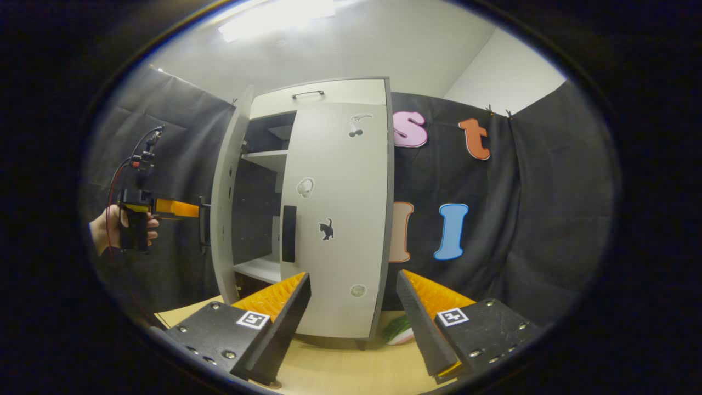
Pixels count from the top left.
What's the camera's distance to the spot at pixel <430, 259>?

78.5 centimeters

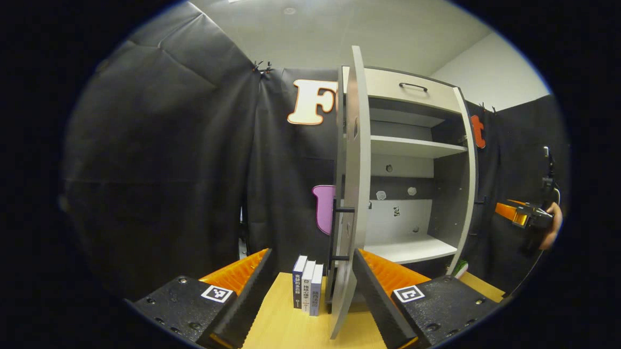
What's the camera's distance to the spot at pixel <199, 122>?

45.2 centimeters

